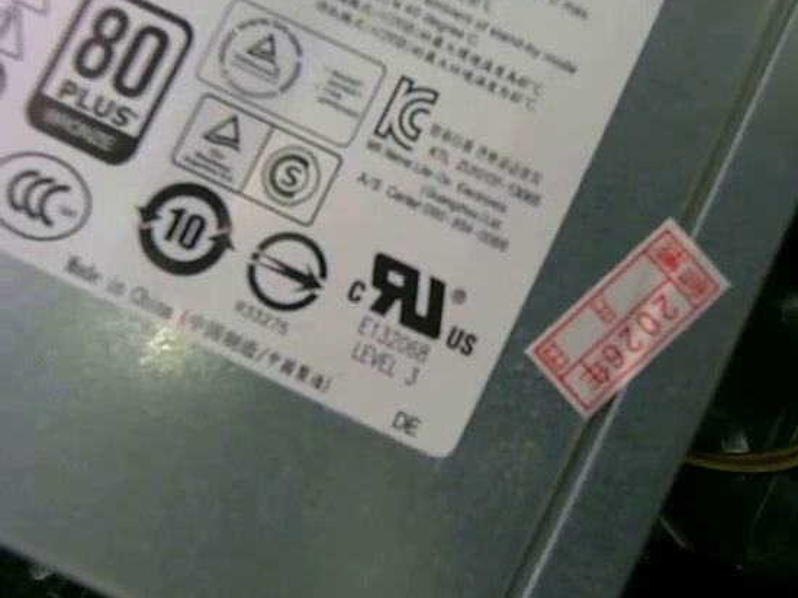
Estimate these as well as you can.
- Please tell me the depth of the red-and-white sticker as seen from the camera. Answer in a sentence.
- The distance from the camera to the red-and-white sticker comes out to 4.3cm.
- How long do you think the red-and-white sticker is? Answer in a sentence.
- Measured along its longest side, the red-and-white sticker is about 1.5cm.
